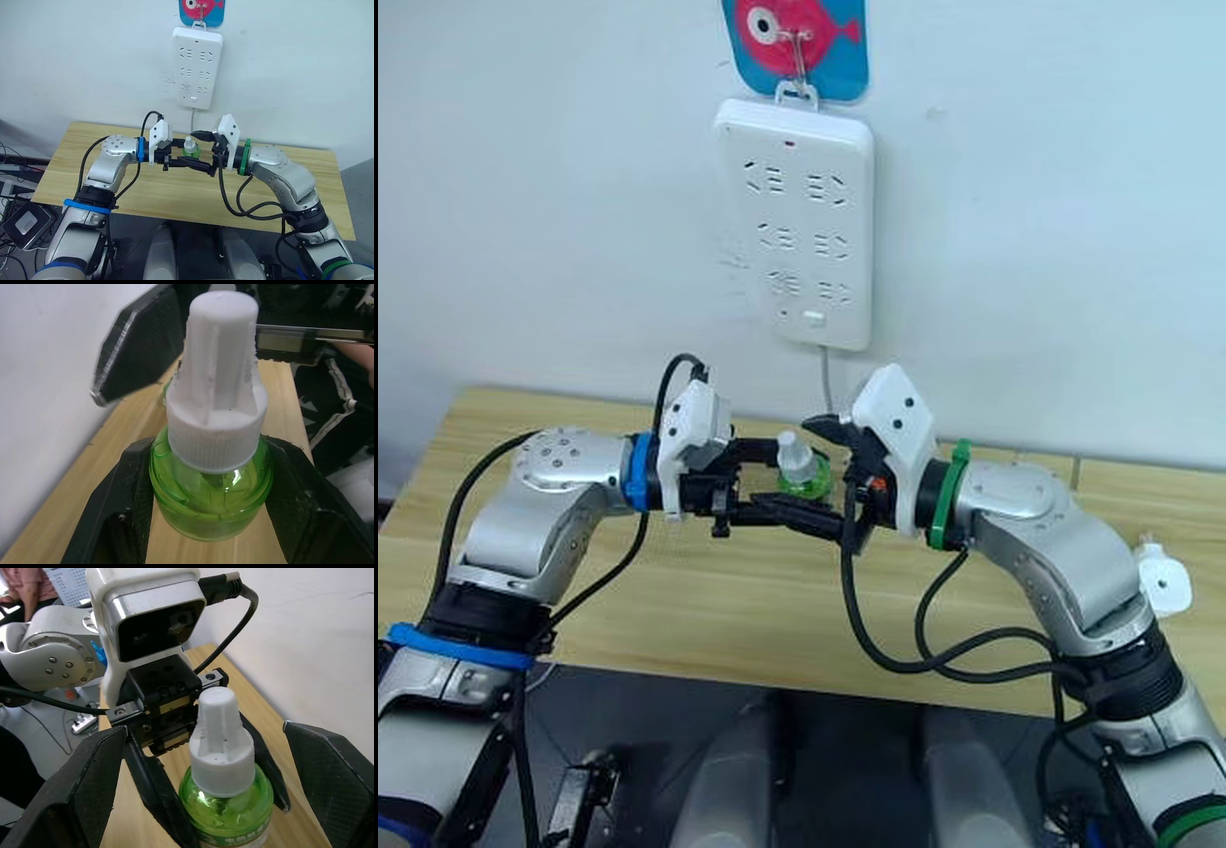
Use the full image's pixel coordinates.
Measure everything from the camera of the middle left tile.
| distance the surface at (114, 485) to the surface at (282, 336) | 9.3 cm |
| Distance (the surface at (78, 491), the white ribbed cap located at (219, 382)) | 23.8 cm |
| deeper object, the white ribbed cap located at (219, 382) vs the surface at (156, 423) | The surface at (156, 423) |
| distance the surface at (230, 488) to the surface at (156, 423) | 27.1 cm |
